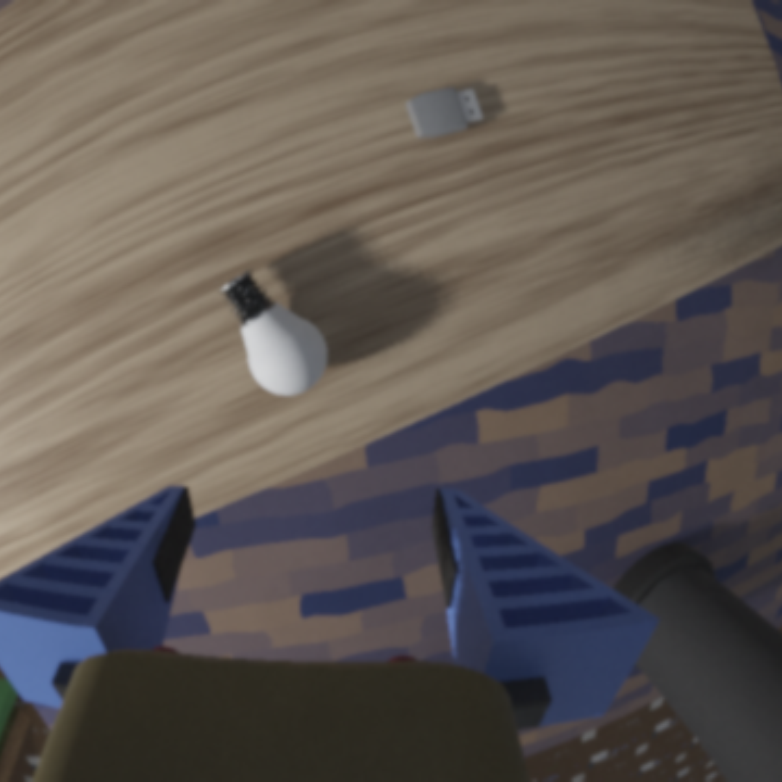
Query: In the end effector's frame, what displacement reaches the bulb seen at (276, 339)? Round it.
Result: left 2 cm; up 2 cm; forward 8 cm
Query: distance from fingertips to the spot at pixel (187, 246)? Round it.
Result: approximately 13 cm
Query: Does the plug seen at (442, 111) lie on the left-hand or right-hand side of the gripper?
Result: right
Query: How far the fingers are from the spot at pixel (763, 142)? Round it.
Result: approximately 34 cm
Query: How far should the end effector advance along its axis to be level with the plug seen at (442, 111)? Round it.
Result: approximately 12 cm
